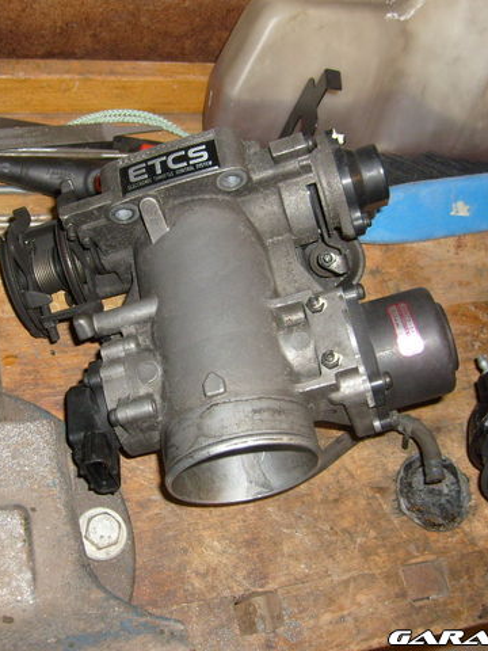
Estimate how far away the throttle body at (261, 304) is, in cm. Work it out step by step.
Opposite edges: (20, 322), (450, 325)
Real size ≈ 22.7 cm
Apparent size = √((450 - 20)² + (325 - 322)²) = 430 px
Focal length ≈ 880 px
Distance = focal length × real size / apparent size = 880 × 22.7 / 430 = 46.5 cm
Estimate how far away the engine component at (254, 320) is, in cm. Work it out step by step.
Opposite edges: (16, 317), (448, 320)
Real size ≈ 22.8 cm
Apparent size = √((448 - 16)² + (320 - 317)²) = 432 px
Distance = focal length × real size / apparent size = 880 × 22.8 / 432 = 46.4 cm
